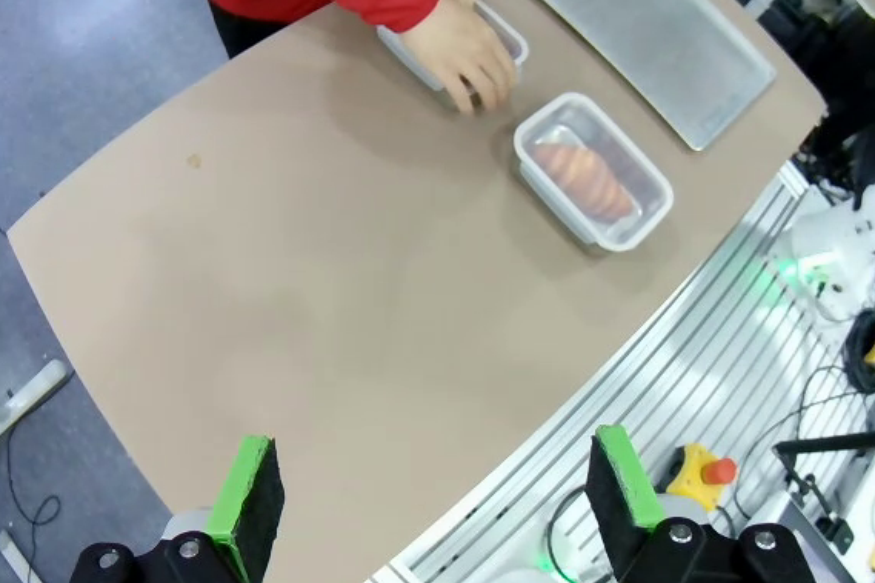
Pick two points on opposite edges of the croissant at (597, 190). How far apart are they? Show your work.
True size ≈ 12.7 cm
Endpoints: (553, 143), (622, 217)
Apparent size = √((622 - 553)² + (217 - 143)²) = 101 px
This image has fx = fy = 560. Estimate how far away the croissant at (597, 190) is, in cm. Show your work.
Distance = focal length · true size / apparent size = 560 · 12.7 / 101 = 70.4 cm
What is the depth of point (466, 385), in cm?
59.9
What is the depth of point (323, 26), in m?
0.686
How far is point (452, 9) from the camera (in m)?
0.562
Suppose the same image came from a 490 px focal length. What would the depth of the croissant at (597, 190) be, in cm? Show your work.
Distance = focal length · true size / apparent size = 490 · 12.7 / 101 = 61.6 cm
